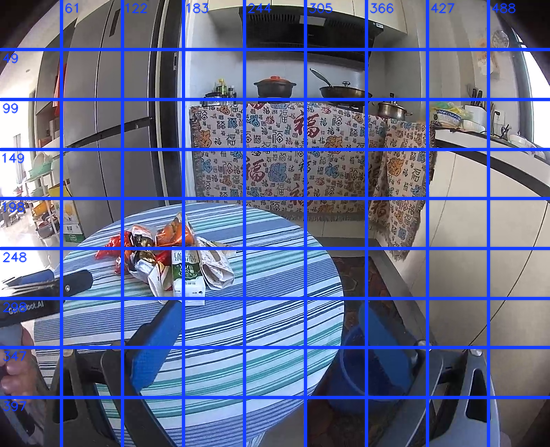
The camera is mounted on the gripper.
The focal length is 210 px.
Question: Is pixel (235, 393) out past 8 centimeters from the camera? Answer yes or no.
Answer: yes

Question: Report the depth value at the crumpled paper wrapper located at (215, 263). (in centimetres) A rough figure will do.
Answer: 32 centimeters

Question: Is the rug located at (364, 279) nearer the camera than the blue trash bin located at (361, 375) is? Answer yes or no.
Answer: no

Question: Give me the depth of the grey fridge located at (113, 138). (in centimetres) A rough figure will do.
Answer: 83 centimeters

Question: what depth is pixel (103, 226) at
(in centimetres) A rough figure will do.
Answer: 111 centimeters

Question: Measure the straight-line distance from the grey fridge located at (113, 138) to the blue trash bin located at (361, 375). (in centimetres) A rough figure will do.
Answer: 158 centimeters

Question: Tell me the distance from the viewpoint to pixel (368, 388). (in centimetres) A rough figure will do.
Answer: 51 centimeters

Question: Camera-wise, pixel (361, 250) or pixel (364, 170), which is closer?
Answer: pixel (364, 170)

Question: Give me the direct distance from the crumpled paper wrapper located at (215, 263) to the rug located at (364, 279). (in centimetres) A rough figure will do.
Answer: 94 centimeters

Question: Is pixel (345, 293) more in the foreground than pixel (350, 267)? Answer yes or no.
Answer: yes

